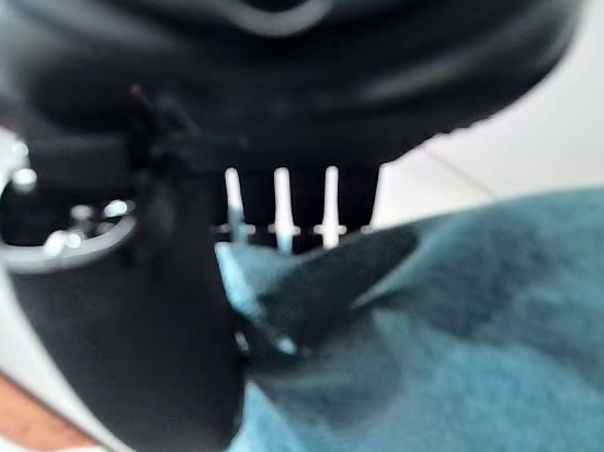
Along the camera's viewing axis, pixel (x=500, y=328) is 8 centimeters out.
The z-distance from the camera to pixel (x=371, y=406) is 8 centimeters.
Of the two, pixel (x=229, y=415) and pixel (x=84, y=252), the farther is pixel (x=229, y=415).
Pixel (x=229, y=415) lies at a distance from pixel (x=234, y=302) of about 3 centimeters.
In the real scene, pixel (x=439, y=319) and pixel (x=372, y=130) are separated by 5 centimeters, point to point.
